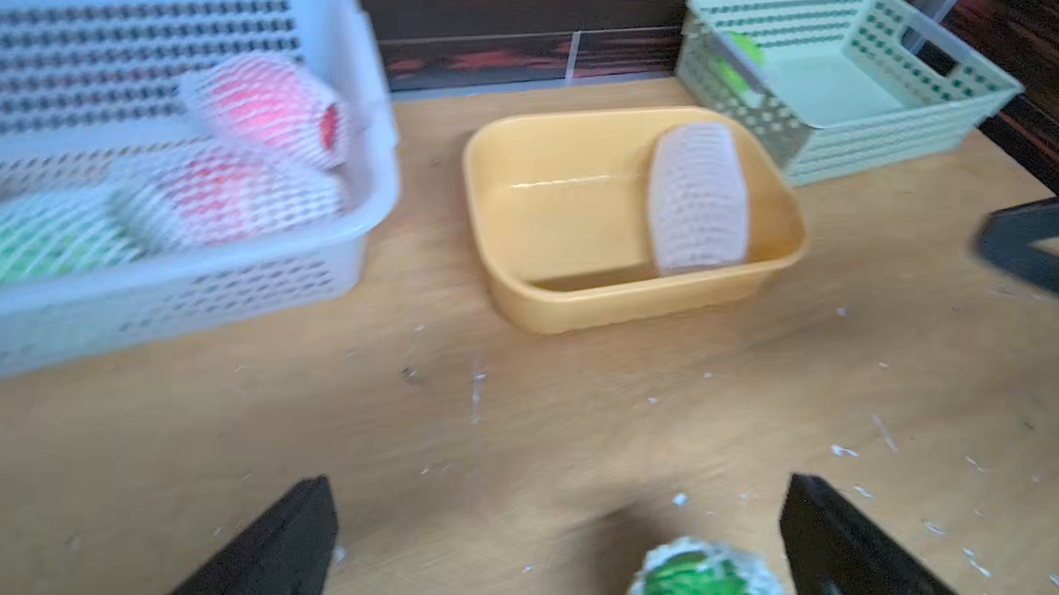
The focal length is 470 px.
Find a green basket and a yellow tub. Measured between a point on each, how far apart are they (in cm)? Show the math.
Green basket: at (844, 102), depth ≈ 55.8 cm
Yellow tub: at (558, 170), depth ≈ 40.4 cm
Offset in the image plane ≈ 35.3 cm
Depth offset = 55.8 − 40.4 = 15.4 cm
Total distance = √(offset in the image plane² + depth offset²) = √(35.3² + 15.4²) = 38.5 cm
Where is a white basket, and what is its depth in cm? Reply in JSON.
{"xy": [15, 79], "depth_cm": 33.5}
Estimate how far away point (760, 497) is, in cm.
28.7
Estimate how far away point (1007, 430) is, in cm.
33.7
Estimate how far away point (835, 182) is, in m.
0.475
